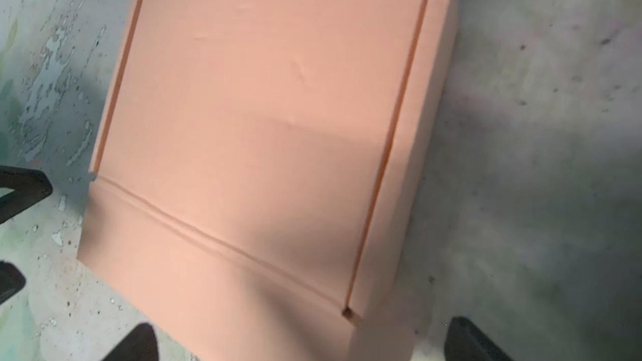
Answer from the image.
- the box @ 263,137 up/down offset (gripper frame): 3.2 cm up
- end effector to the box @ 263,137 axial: 5.2 cm
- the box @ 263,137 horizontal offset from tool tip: 1.1 cm to the left
